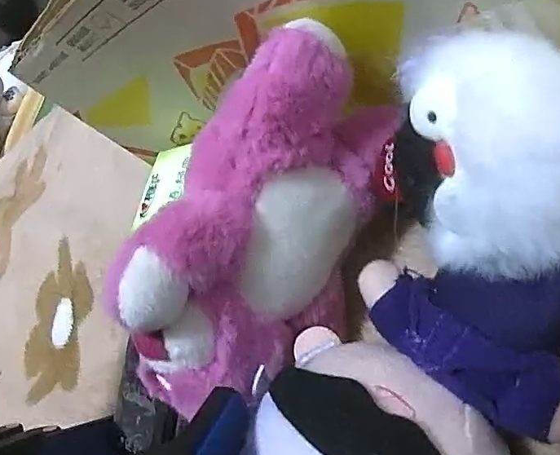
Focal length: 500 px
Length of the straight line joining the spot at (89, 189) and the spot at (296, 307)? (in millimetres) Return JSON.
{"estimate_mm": 270}
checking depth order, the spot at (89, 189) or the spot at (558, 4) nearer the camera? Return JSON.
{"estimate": "spot at (558, 4)"}
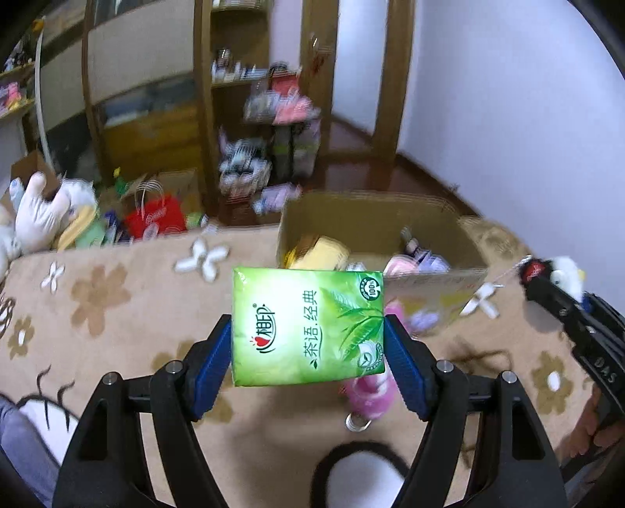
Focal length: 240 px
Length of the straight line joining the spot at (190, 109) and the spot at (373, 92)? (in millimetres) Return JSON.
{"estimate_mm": 1442}
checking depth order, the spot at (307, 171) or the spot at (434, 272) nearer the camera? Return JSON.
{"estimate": "spot at (434, 272)"}
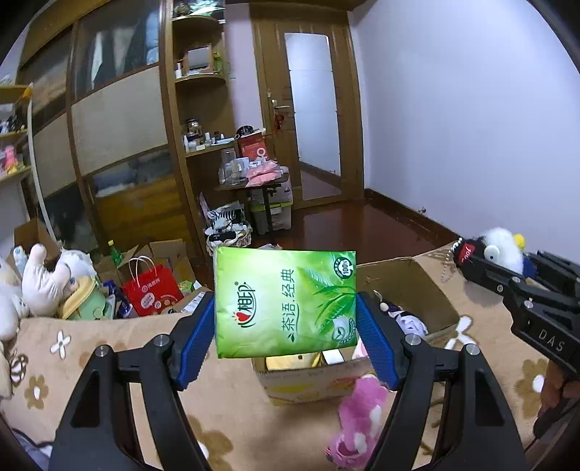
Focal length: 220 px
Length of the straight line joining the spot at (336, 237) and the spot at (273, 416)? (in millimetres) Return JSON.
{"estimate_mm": 1407}
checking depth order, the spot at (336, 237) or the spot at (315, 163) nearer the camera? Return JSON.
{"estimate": "spot at (336, 237)"}
